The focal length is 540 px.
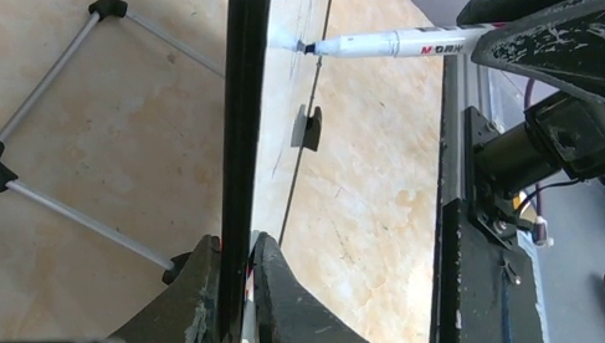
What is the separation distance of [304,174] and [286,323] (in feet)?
0.97

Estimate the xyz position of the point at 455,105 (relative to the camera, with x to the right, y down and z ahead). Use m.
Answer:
(0.178, -0.078, 0.661)

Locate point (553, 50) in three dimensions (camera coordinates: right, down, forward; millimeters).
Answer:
(87, -42, 200)

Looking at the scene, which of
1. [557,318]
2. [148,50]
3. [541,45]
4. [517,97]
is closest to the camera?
[541,45]

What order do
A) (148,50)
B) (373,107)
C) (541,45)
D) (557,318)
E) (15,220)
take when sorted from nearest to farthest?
(541,45)
(15,220)
(148,50)
(373,107)
(557,318)

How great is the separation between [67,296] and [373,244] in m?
0.24

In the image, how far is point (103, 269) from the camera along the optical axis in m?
0.24

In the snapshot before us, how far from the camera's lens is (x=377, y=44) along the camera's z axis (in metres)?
0.19

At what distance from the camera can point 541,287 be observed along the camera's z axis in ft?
1.86

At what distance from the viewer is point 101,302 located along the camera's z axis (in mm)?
229

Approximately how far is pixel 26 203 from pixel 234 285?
6.21 inches

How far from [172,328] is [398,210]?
1.254 feet

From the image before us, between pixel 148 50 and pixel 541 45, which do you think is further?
pixel 148 50

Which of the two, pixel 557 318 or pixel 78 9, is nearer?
pixel 78 9

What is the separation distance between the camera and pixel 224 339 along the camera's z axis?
0.11 m

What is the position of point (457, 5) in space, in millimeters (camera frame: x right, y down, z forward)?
(224, -242, 820)

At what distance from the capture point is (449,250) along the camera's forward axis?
0.48 meters

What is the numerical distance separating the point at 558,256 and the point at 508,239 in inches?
5.08

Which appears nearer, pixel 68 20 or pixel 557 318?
pixel 68 20

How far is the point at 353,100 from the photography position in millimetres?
494

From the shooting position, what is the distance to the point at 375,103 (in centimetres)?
52.0

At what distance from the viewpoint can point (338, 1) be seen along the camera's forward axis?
577mm

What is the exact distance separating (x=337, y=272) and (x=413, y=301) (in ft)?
0.27
